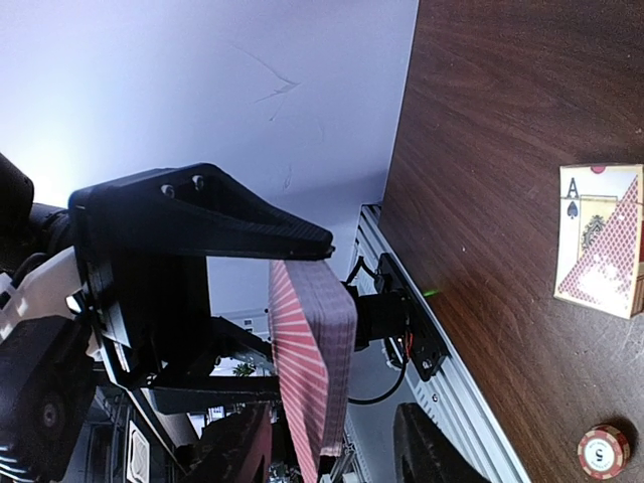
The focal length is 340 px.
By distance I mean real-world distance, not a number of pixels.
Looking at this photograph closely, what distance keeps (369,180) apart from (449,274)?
0.264m

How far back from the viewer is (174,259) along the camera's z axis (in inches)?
5.87

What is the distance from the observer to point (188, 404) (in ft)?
0.441

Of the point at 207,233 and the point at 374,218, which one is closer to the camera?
the point at 207,233

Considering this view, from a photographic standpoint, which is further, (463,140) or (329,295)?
(463,140)

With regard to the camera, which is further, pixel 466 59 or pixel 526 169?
pixel 466 59

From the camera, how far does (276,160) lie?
1.712ft

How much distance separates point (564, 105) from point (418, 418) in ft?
0.796

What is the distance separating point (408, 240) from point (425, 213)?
0.059 m

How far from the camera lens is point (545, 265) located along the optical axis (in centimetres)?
23.2

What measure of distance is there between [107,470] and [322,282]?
4.874m

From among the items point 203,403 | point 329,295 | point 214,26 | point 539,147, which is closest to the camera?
point 329,295

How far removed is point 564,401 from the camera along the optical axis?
0.203 meters

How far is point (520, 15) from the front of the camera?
0.216 metres

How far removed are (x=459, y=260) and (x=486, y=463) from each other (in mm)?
228

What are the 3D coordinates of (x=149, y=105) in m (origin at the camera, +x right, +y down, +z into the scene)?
(-0.256, -0.193, 0.422)

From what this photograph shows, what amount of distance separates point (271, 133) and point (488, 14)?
344 millimetres

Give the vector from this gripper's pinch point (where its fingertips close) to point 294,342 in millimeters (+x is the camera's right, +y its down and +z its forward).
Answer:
(-12, -21, 16)

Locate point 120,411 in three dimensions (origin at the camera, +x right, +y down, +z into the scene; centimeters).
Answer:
(-287.0, 238.9, 372.4)

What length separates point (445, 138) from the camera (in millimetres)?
356

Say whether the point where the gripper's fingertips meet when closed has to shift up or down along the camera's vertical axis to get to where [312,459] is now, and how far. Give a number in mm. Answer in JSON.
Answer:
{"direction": "down", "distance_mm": 20}

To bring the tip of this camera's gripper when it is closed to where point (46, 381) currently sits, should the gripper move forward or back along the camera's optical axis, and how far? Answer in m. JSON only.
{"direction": "back", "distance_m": 0.022}

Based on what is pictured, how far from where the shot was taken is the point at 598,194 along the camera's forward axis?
16.4cm

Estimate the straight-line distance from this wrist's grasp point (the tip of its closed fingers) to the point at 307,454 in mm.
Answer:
25

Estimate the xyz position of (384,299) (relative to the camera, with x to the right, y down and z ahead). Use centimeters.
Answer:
(7.6, 7.9, 44.0)

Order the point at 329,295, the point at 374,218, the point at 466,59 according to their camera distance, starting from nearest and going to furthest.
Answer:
1. the point at 329,295
2. the point at 466,59
3. the point at 374,218

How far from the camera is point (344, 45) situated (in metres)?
0.428
